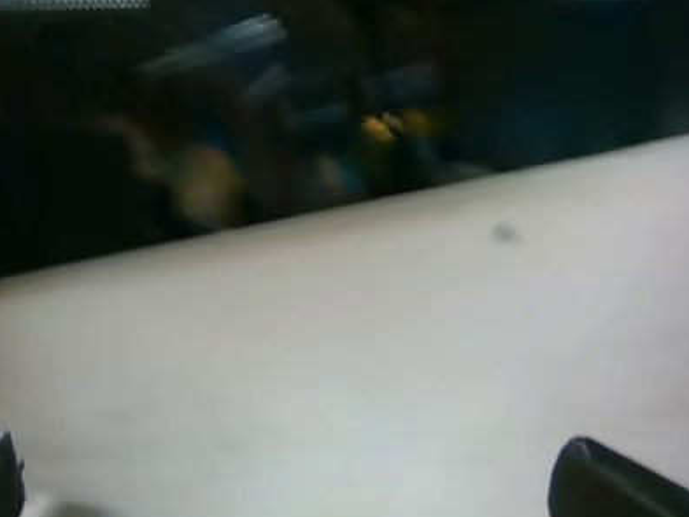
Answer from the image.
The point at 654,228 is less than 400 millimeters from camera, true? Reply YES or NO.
NO

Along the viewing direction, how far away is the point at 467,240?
about 611 millimeters

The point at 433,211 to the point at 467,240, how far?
about 46 millimeters

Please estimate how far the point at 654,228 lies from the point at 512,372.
about 196 millimeters

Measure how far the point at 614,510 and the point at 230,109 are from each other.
about 669 millimeters

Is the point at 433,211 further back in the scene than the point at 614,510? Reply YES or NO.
YES

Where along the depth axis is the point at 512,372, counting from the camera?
about 622 millimeters

